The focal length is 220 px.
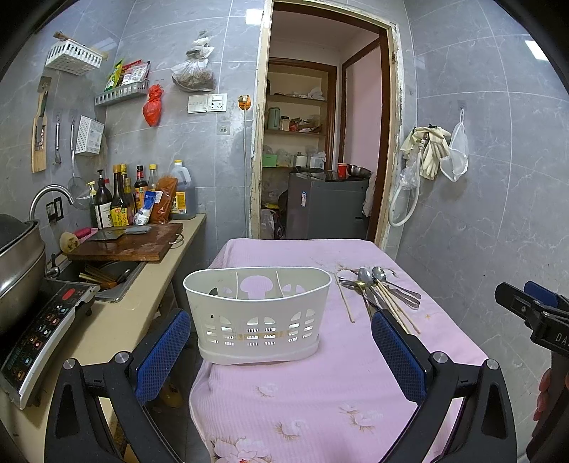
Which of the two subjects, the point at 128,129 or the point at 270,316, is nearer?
the point at 270,316

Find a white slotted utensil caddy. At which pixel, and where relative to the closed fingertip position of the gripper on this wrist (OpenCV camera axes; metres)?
[256,313], offset (-0.027, 0.040, 0.114)

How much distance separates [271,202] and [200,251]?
4.252ft

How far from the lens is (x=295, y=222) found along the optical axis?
1672 millimetres

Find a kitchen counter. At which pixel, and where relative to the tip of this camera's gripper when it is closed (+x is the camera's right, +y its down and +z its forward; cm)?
(142,285), offset (-31.2, 4.9, 28.7)

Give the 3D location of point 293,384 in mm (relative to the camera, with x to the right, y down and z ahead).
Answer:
(17, 184, 258)

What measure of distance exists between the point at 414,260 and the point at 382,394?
1.00m

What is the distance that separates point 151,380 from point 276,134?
2.37 meters

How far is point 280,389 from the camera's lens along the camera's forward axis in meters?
0.25

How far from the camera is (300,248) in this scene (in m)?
0.66

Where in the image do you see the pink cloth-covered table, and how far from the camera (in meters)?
(320, 392), 0.244 meters

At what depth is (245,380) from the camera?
10.21 inches

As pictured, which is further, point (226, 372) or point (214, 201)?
point (214, 201)

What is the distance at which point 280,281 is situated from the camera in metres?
0.31

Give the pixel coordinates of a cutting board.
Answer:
(131, 241)

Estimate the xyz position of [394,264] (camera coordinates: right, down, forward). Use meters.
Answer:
(0.343, 0.049, 0.597)

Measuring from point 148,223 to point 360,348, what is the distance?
0.87 metres

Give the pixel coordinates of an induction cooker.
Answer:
(43, 328)

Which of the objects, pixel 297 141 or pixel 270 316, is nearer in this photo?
pixel 270 316

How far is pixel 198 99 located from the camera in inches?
28.71

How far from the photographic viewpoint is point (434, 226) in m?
0.87

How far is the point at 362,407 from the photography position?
0.21m
